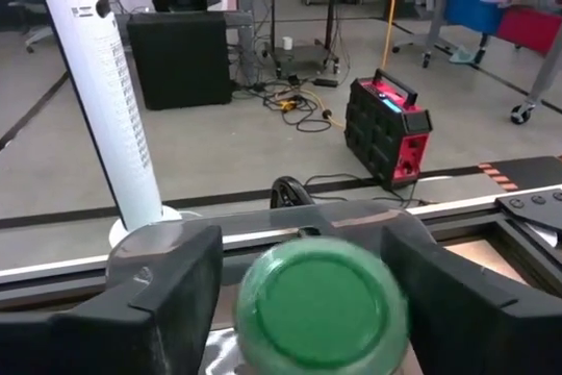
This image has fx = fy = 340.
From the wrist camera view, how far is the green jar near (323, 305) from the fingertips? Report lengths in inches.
I estimate 1.1in.
